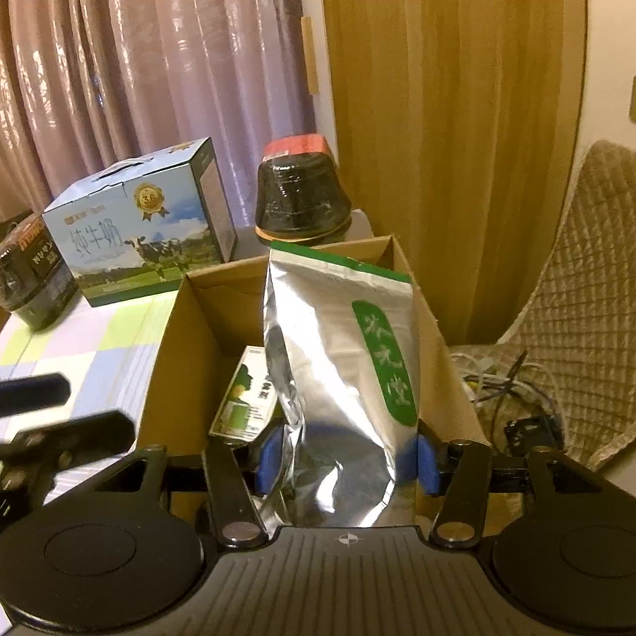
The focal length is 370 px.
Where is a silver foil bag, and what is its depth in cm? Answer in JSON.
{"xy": [342, 352], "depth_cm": 12.5}
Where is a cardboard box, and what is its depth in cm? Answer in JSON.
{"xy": [129, 228], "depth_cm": 44.2}
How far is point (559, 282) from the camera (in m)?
0.650
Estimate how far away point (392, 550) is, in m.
0.054
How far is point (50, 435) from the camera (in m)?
0.100
